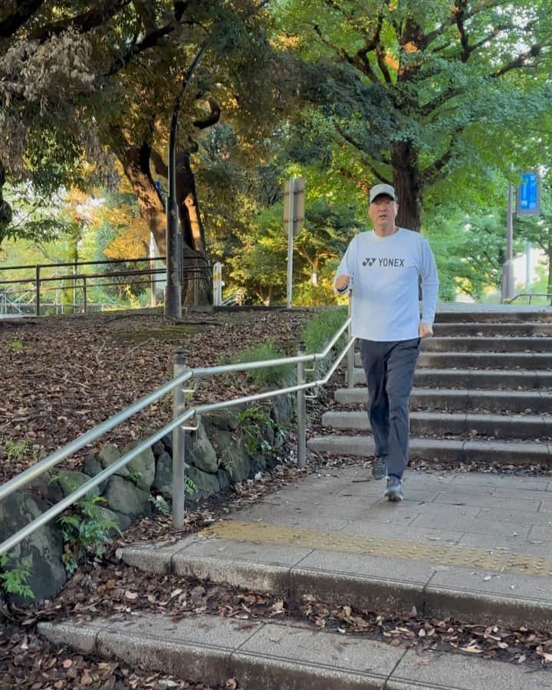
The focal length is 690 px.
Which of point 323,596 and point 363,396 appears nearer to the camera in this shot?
point 323,596

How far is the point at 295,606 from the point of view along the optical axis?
3.06 meters

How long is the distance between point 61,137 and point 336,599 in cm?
701

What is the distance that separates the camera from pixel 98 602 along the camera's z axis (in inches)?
125

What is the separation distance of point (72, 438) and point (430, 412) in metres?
3.21

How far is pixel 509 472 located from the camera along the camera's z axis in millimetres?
5086

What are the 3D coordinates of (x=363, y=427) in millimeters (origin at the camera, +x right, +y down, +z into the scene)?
(764, 723, 6082)

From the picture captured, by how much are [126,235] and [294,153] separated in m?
20.5

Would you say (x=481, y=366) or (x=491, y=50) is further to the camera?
(x=491, y=50)

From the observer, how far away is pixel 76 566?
3344 mm

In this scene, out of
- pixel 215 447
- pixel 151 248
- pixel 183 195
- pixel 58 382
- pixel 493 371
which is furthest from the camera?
pixel 151 248

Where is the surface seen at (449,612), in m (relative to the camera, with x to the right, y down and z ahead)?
(0.71, 1.09, 2.83)

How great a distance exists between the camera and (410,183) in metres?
16.7

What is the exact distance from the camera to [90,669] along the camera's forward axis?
2.79 metres

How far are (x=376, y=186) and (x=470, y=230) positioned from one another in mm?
31291

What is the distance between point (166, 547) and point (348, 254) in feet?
6.97

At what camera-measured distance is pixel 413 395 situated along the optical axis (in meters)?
6.36

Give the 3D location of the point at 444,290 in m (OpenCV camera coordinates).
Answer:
(8.16, -2.62, 33.59)

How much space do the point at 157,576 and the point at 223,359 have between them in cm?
338

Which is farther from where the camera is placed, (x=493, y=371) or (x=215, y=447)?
(x=493, y=371)

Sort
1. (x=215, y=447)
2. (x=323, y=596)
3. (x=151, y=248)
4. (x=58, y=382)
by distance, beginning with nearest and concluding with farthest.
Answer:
(x=323, y=596) → (x=215, y=447) → (x=58, y=382) → (x=151, y=248)

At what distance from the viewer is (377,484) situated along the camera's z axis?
189 inches

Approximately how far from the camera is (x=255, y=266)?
28.0 meters
